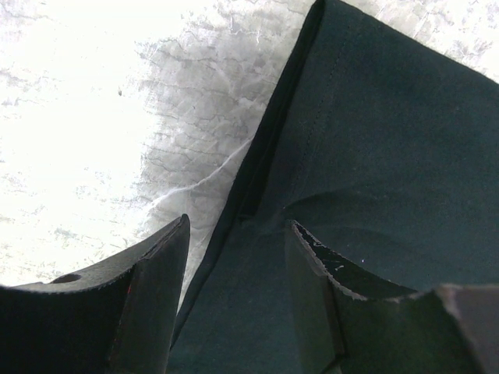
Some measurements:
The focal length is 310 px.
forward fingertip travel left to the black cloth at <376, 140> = 4.7 centimeters
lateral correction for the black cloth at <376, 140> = Right
